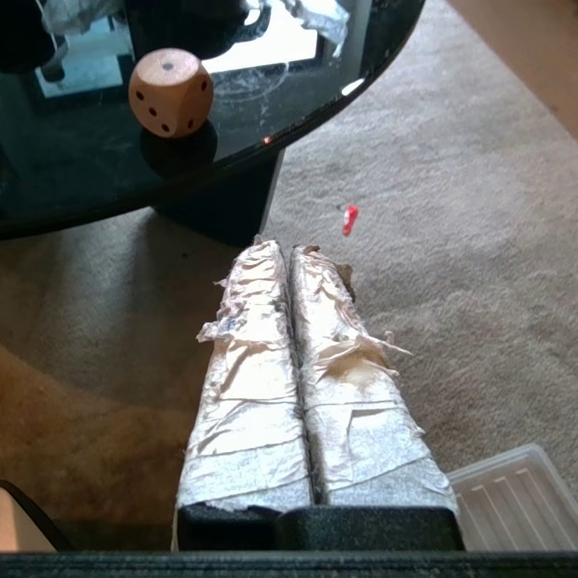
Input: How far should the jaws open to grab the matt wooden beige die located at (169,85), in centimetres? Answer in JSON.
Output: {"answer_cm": 6.5}
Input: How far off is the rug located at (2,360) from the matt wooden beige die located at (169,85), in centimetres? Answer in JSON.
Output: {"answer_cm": 59.8}
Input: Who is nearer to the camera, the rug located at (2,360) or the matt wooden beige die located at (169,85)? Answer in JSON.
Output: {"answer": "matt wooden beige die"}
